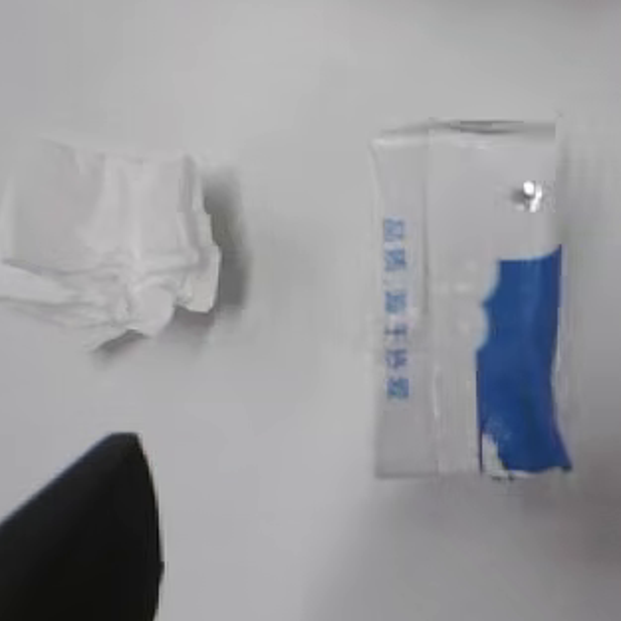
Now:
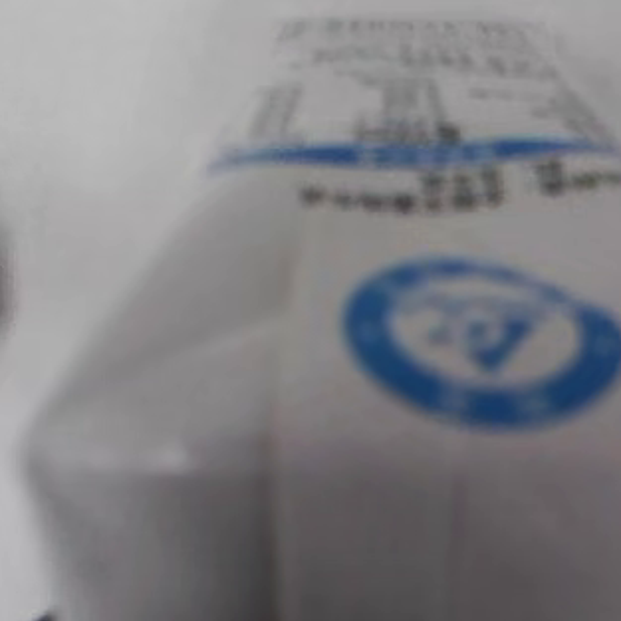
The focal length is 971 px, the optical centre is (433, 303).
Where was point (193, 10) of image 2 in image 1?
[355, 141]
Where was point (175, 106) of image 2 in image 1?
[342, 188]
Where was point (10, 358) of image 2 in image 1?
[241, 327]
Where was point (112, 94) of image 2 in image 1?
[312, 181]
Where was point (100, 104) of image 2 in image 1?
[305, 186]
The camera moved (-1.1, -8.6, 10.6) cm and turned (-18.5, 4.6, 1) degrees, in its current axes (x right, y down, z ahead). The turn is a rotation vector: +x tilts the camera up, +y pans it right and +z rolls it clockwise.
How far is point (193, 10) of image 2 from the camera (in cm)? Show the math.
Same point in image 1: (355, 141)
Lens distortion: small
With the camera's turn undone = (355, 141) rotated by (18.5, -4.6, -1) degrees = (255, -214)
Parallax in y = -214 - 10 = -224 px
Pixels from centre = -214 - 303 = -517 px
Depth = (focal length * move down - pixels from centre * move ahead) / parallax = (971 * (-8.6) - (-517) * 10.6) / (-224) = (-8350.6 - (-5480.2)) / (-224) = -2870.4 / (-224) = 12.8 cm
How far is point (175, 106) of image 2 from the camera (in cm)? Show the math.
Same point in image 1: (342, 188)
Lens distortion: small
With the camera's turn undone = (342, 188) rotated by (18.5, -4.6, -1) degrees = (244, -156)
Parallax in y = -156 - 106 = -262 px
Pixels from centre = -156 - 303 = -459 px
Depth = (focal length * move down - pixels from centre * move ahead) / parallax = (971 * (-8.6) - (-459) * 10.6) / (-262) = (-8350.6 - (-4865.4)) / (-262) = -3485.2 / (-262) = 13.3 cm
